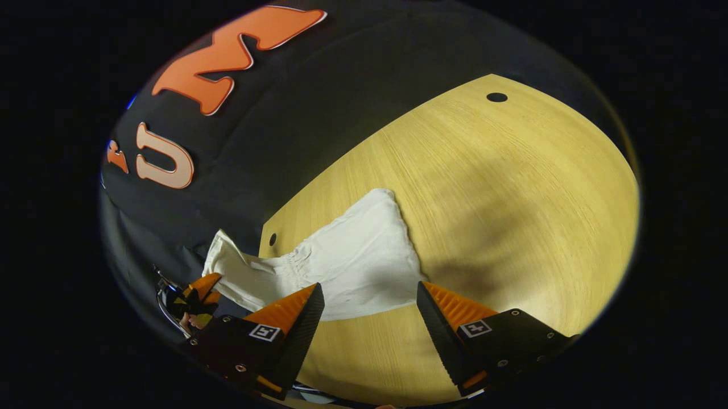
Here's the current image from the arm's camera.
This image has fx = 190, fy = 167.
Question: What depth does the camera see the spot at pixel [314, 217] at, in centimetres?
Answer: 49.3

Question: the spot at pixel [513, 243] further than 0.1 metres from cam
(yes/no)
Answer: Yes.

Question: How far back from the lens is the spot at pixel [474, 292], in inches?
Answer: 6.9

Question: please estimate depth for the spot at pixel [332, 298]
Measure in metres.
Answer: 0.269

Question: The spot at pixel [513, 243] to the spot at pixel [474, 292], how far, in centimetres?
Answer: 8.6

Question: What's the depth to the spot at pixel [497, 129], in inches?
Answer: 9.6

